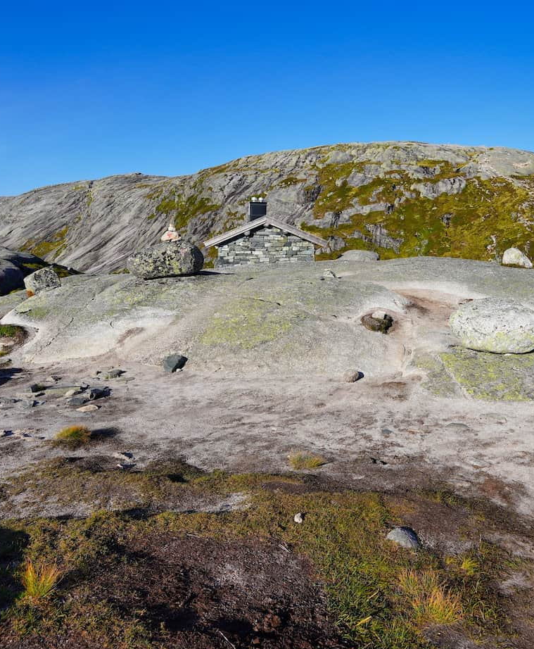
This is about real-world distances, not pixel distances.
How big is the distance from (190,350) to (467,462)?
1478 cm

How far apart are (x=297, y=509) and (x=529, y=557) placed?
166 inches

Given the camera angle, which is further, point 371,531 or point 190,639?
point 371,531

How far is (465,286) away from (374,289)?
6.42 m

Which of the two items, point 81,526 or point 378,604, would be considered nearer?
point 378,604

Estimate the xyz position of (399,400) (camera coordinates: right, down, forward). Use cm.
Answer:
(500, 284, 1753)

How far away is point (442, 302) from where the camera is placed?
28.1 meters

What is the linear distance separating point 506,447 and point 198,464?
28.6 feet

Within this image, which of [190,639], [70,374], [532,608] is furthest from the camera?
[70,374]

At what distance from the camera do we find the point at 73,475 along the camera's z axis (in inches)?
446

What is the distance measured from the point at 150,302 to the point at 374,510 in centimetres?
2222

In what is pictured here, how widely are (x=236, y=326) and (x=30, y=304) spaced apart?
50.5 feet

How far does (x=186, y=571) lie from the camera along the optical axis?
7523mm

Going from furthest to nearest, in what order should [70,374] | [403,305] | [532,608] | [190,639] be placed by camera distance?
[403,305], [70,374], [532,608], [190,639]

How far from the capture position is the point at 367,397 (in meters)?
18.1

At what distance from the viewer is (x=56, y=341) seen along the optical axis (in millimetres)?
26472

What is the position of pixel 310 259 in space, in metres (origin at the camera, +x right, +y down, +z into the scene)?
(4.39, -6.63, 45.79)

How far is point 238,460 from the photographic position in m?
12.8

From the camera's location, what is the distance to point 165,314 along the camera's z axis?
27.6m

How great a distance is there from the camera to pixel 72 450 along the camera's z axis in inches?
526

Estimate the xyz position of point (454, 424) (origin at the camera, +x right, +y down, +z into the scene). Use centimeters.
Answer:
(609, 320, 1510)

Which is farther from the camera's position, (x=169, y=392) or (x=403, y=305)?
(x=403, y=305)

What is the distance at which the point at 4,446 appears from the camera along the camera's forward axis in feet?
44.6
